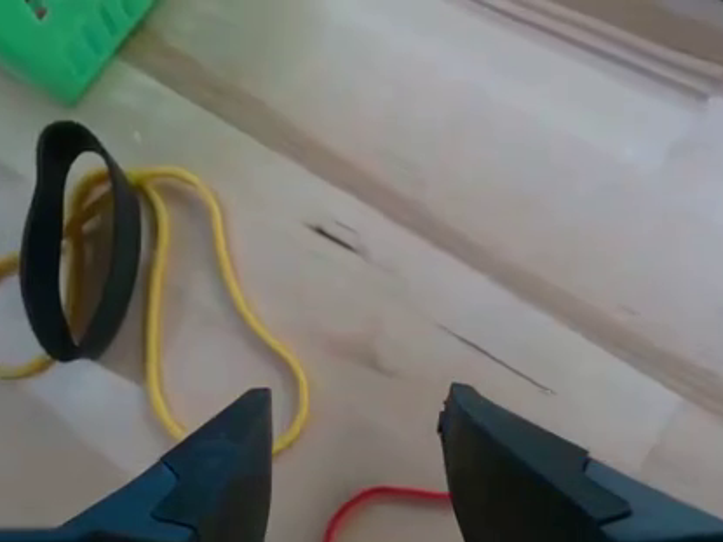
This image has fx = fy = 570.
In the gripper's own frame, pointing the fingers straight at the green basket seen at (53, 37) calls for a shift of 73 millimetres left and 71 millimetres up.
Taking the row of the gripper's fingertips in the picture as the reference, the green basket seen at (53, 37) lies above it.
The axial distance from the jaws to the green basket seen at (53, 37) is 56 millimetres.
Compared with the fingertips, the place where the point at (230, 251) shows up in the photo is higher.
